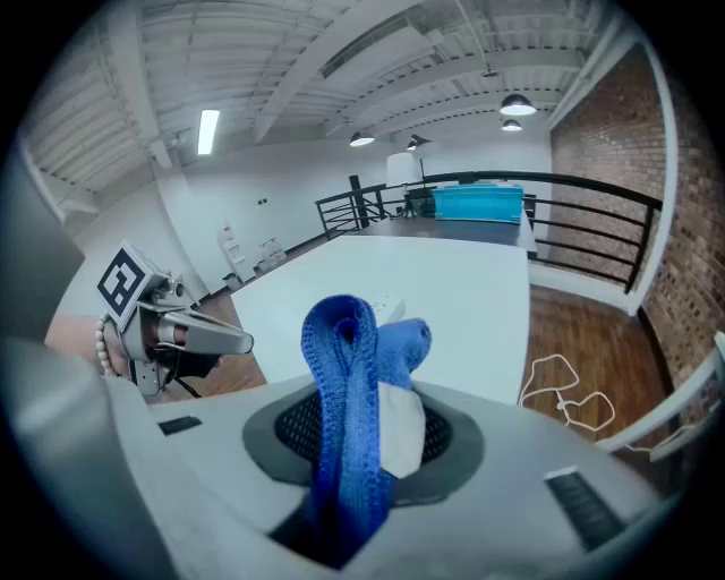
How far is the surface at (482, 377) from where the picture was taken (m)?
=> 0.16 meters
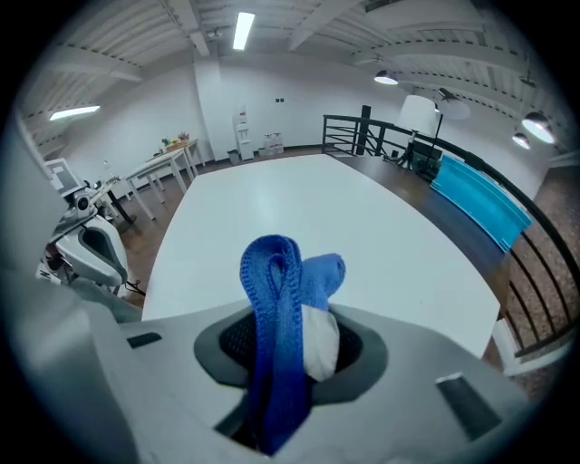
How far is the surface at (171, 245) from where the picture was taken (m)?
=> 0.22 meters
